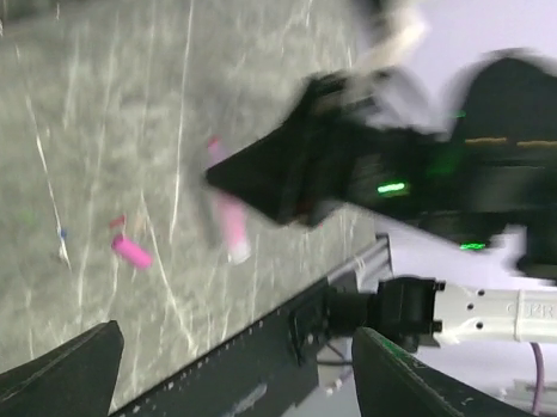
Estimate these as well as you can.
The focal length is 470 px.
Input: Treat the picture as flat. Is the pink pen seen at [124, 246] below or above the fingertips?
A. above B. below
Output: A.
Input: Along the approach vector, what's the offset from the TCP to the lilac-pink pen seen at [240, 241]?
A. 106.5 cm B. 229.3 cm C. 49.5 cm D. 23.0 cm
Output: D.
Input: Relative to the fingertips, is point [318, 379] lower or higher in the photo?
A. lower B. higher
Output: A.
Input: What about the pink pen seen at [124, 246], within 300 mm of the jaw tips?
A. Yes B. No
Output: A.
